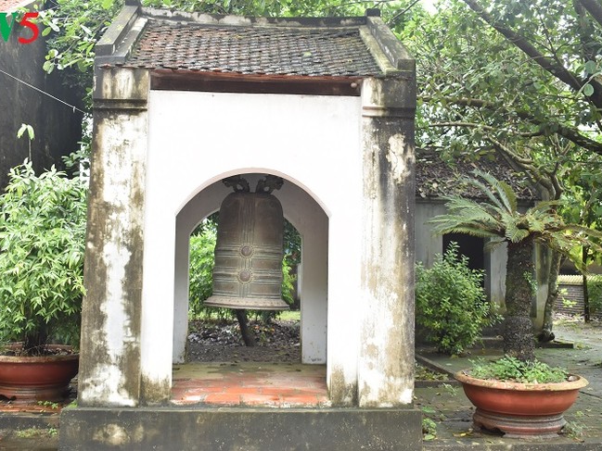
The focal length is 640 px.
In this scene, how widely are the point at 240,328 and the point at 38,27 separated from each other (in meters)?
6.51

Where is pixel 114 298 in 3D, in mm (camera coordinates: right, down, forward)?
(-1807, 710, 6144)

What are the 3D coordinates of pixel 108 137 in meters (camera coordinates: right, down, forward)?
(-1.89, -0.86, 6.21)

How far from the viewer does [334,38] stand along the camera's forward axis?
832 centimetres

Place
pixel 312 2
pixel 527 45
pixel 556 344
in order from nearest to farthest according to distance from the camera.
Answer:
pixel 527 45 → pixel 312 2 → pixel 556 344

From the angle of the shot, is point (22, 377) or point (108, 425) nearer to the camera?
point (108, 425)

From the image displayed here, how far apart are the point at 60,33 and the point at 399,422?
381 inches

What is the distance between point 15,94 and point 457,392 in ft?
26.9

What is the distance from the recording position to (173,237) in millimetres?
6348

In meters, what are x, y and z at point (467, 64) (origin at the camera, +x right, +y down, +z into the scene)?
(2.85, -2.76, 10.97)

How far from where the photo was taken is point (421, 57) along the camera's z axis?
12.6 meters

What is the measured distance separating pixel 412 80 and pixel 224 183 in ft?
9.61

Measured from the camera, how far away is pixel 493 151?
1201cm

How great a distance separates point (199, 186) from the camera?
6.46 metres

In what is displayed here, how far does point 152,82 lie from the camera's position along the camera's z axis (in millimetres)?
6856

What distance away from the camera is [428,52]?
12.4m

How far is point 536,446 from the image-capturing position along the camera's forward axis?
6386 mm

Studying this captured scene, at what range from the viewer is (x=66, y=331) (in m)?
7.56

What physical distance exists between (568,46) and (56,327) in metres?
8.26

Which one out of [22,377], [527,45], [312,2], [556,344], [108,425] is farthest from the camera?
[556,344]

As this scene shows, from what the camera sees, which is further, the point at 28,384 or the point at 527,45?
the point at 527,45

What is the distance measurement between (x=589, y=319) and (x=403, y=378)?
1702 cm

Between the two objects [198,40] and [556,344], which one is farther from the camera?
[556,344]
